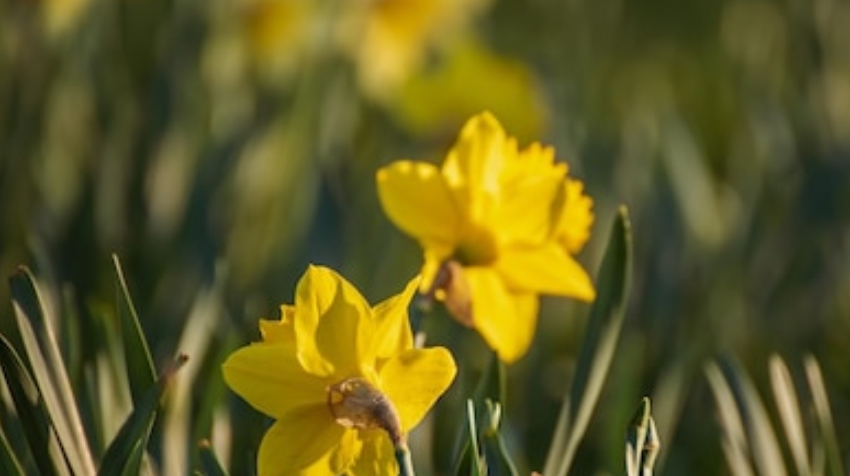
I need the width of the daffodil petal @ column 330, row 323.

0.025 metres

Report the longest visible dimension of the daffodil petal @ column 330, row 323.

0.037 metres

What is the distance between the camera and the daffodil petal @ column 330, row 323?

0.800 metres

